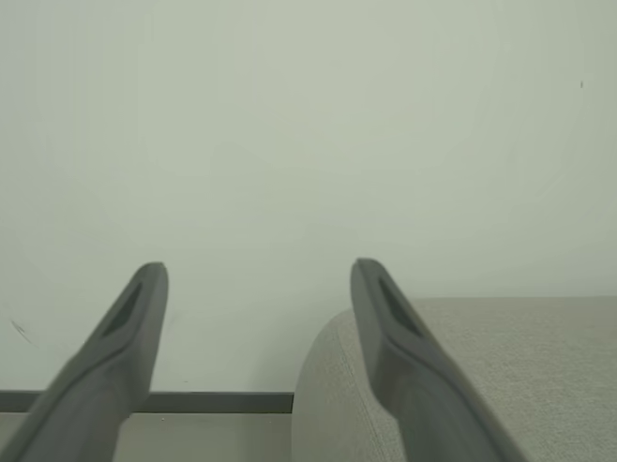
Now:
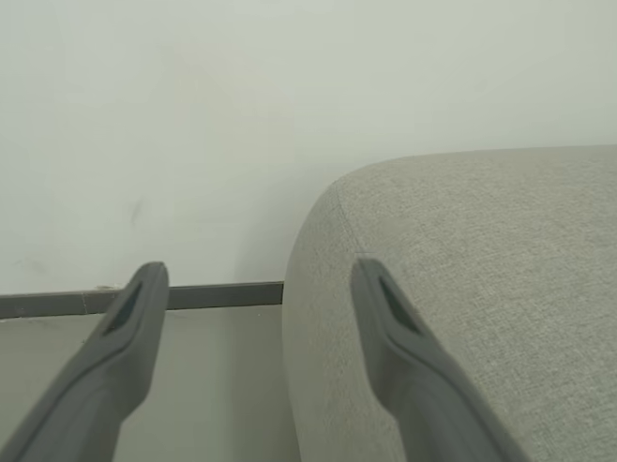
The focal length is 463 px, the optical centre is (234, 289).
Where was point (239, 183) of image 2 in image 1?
[258, 309]
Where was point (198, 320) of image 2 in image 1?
[216, 422]
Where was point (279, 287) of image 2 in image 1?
[290, 397]
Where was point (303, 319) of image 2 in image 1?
[305, 425]
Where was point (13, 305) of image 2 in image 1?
hidden
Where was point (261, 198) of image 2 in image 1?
[275, 321]
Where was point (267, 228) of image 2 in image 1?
[280, 346]
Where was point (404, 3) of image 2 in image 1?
[388, 186]
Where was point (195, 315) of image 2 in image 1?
[214, 418]
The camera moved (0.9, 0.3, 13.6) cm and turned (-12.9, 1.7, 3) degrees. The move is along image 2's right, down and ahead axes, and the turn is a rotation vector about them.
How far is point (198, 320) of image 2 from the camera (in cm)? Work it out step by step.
In image 1: (216, 422)
Lens distortion: small
With the camera's turn undone = (216, 422) rotated by (12.9, -1.7, -3) degrees = (207, 316)
Parallax in x = 207 - 198 = 9 px, too small to triangulate
Depth ~ 79.2 cm
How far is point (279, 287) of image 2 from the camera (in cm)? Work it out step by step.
In image 1: (290, 397)
Lens distortion: small
With the camera's turn undone = (290, 397) rotated by (12.9, -1.7, -3) degrees = (278, 288)
Parallax in x = 278 - 279 = -1 px, too small to triangulate
Depth ~ 79.7 cm
